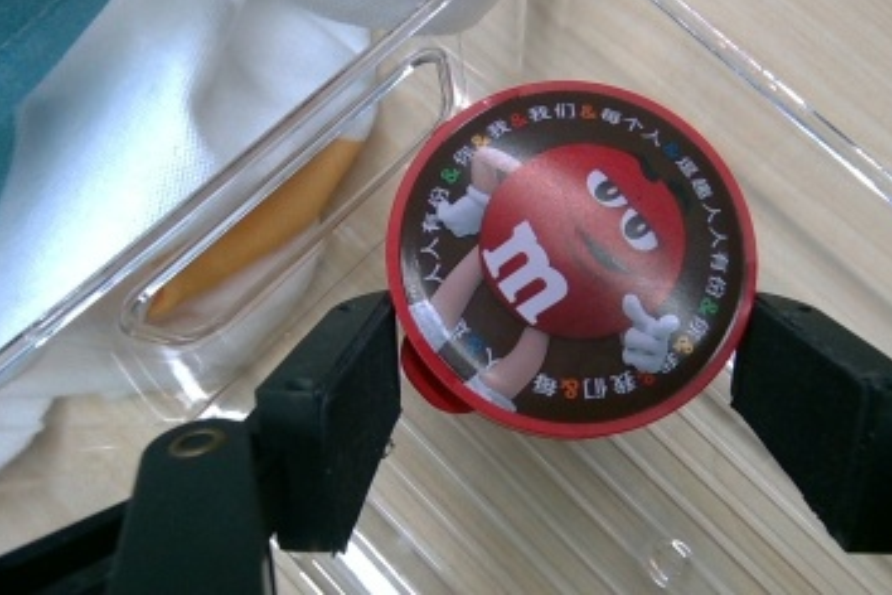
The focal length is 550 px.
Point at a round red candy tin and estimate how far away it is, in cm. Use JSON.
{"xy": [570, 238], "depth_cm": 7.9}
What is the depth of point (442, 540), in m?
0.16
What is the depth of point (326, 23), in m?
0.16
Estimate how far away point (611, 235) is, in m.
0.08
